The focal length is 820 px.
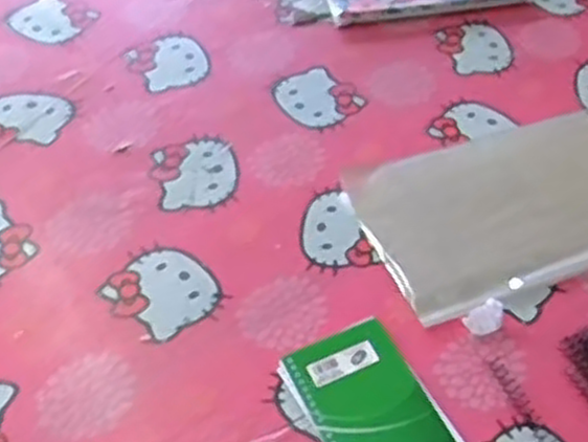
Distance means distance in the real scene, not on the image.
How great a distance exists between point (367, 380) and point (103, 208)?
0.877 feet

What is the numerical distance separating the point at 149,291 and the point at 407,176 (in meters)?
0.237

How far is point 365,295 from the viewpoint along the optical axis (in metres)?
0.626

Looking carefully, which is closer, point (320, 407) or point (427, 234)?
point (320, 407)

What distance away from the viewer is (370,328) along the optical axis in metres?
0.598

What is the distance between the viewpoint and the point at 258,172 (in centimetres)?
71.4

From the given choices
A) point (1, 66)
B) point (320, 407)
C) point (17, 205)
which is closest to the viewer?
point (320, 407)

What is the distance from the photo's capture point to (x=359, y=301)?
622 millimetres

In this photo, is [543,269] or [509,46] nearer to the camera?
[543,269]

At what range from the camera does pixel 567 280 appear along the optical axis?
2.078 feet

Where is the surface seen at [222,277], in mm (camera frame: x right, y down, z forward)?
(-55, 44, 642)

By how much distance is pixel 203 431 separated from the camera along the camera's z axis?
0.563 meters

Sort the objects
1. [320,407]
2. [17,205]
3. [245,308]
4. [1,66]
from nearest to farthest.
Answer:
[320,407]
[245,308]
[17,205]
[1,66]

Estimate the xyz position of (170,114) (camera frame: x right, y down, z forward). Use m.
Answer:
(-0.111, -0.095, 0.749)

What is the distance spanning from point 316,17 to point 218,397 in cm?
44.0

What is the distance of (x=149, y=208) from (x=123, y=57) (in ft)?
0.674

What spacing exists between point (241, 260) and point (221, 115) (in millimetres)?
165

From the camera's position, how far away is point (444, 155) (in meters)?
0.722

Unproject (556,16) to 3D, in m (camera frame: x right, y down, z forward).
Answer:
(0.280, -0.218, 0.861)

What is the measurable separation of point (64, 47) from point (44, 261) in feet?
0.883

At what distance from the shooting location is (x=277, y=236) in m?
0.671

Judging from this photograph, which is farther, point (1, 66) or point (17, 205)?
point (1, 66)

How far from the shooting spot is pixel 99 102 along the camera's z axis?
0.770m
